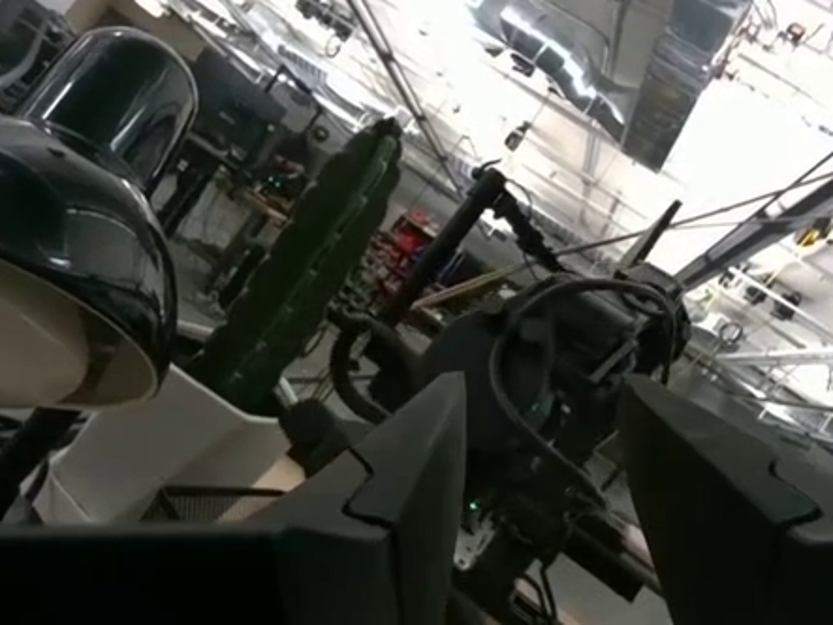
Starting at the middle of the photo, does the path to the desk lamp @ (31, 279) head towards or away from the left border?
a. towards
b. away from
a. towards
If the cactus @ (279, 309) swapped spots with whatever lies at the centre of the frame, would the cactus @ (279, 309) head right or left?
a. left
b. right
b. right
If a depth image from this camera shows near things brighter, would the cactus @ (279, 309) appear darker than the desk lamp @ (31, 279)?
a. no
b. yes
b. yes
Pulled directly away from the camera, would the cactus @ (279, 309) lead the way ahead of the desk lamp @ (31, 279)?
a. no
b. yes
b. yes
